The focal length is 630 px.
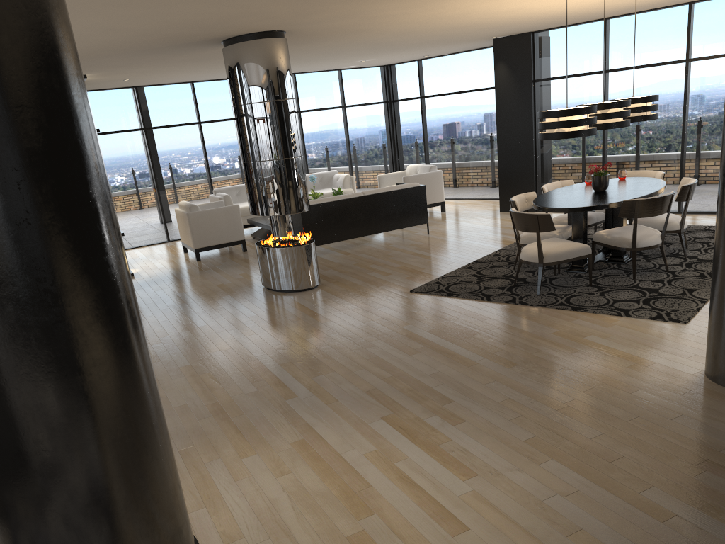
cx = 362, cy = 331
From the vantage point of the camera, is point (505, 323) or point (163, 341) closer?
point (505, 323)

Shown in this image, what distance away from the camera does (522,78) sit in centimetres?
976

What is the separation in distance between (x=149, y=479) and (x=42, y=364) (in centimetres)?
56

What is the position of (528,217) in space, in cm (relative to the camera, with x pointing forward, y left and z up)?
(584, -155, 107)

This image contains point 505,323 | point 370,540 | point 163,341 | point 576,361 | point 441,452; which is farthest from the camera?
point 163,341

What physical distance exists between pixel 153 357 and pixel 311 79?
27.7ft

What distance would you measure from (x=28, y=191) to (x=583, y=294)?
508cm

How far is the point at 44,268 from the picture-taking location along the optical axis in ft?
6.29

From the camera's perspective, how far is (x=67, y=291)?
6.43 ft

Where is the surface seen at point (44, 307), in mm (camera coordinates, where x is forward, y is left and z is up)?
(1947, 991, 77)

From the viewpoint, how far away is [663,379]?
13.4 feet

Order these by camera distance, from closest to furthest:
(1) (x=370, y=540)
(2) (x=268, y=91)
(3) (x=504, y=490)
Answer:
(1) (x=370, y=540)
(3) (x=504, y=490)
(2) (x=268, y=91)

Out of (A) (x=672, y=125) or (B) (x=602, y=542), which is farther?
(A) (x=672, y=125)

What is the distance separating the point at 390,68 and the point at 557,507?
458 inches

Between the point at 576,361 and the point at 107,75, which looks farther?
the point at 107,75

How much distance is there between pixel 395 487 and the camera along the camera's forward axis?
3248 mm

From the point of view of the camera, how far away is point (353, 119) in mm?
12817

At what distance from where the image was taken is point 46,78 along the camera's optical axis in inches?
71.6

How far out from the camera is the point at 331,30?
269 inches

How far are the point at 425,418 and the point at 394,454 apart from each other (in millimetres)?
450

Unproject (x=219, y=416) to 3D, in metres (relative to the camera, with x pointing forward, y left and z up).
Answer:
(4.29, 0.98, -0.58)

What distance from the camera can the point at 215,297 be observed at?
742 centimetres

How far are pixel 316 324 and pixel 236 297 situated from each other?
1712 mm
